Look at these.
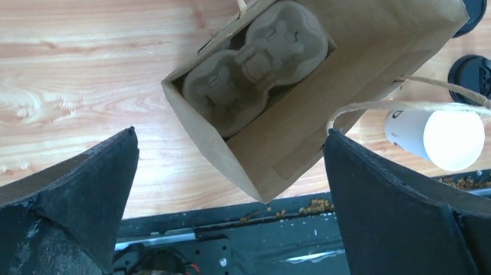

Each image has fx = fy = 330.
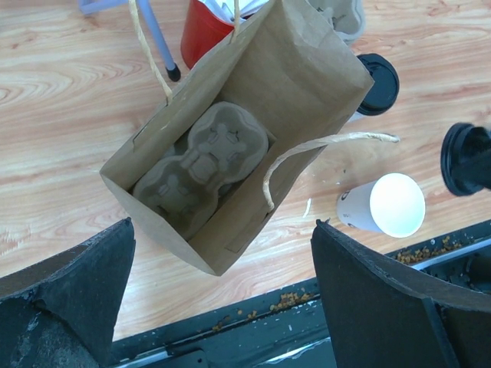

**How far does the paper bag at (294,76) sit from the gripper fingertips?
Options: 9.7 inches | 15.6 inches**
9.7 inches

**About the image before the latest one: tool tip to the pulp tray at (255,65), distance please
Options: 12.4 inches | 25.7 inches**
12.4 inches

